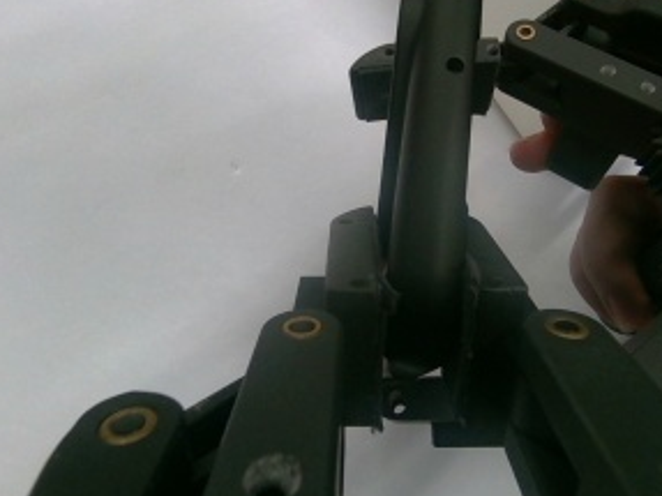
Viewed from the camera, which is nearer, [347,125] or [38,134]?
[38,134]

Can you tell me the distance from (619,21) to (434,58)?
8.3 cm

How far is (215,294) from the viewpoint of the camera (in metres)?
0.242

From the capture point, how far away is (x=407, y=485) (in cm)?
25.8

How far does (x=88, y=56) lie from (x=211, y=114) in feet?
0.201

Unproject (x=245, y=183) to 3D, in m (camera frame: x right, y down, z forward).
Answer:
(-0.043, -0.033, 0.257)

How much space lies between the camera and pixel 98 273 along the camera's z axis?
0.744 ft

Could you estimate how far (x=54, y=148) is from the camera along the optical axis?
9.04 inches

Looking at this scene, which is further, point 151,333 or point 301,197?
point 301,197

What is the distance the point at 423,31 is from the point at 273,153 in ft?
0.584

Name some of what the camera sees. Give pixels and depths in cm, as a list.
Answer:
- case (427, 176): 8.7 cm

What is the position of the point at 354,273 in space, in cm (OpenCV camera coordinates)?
(0.4, 0.4, 8.5)

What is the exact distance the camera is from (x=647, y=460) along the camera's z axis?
0.156 ft

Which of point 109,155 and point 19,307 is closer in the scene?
point 19,307

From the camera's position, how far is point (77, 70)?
239mm

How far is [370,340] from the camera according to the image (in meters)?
0.080

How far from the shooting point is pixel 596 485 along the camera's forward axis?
50 millimetres

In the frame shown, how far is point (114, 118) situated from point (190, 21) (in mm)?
67
